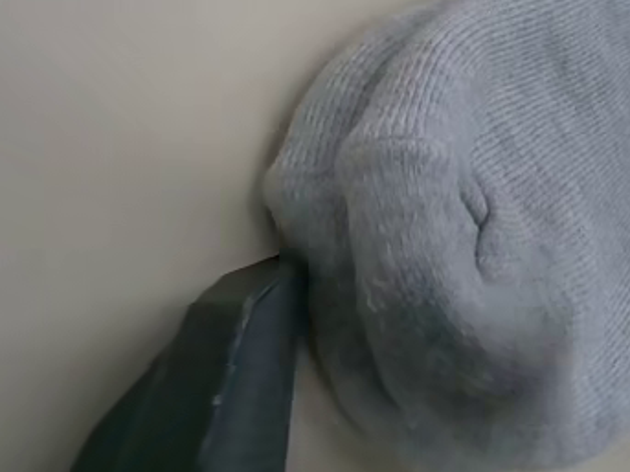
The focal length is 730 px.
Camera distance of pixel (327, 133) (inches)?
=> ~3.9 inches
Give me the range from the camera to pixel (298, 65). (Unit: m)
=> ~0.108 metres
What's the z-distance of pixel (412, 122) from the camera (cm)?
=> ~8.4 centimetres
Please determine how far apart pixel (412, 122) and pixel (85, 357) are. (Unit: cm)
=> ~4.6 centimetres
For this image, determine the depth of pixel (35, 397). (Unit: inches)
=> ~3.2 inches
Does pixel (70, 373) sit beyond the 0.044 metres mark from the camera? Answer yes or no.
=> yes
